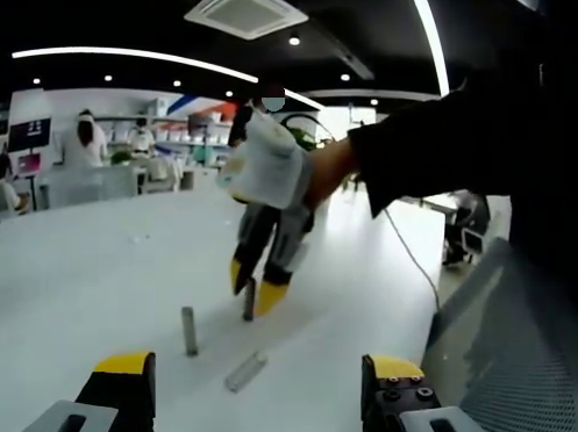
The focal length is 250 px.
farther object (the spot at pixel x=265, y=170 | the spot at pixel x=378, y=106) = the spot at pixel x=378, y=106
farther object (the spot at pixel x=373, y=86 | the spot at pixel x=191, y=402) = the spot at pixel x=373, y=86
farther object (the spot at pixel x=449, y=279 | the spot at pixel x=357, y=56) = the spot at pixel x=357, y=56
camera-to-spot at pixel x=393, y=271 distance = 0.51 meters
